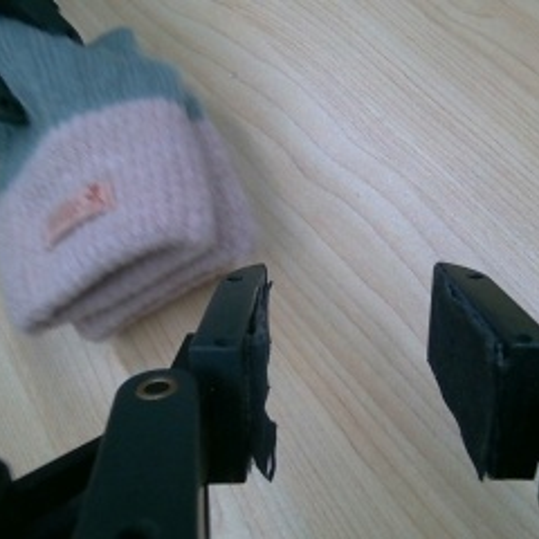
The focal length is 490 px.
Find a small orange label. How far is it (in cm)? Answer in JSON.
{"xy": [93, 201], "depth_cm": 15.9}
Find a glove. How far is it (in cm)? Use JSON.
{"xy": [120, 216], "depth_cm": 15.6}
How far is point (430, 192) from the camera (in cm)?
21.0
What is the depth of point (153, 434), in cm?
5.9
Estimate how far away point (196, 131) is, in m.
0.187
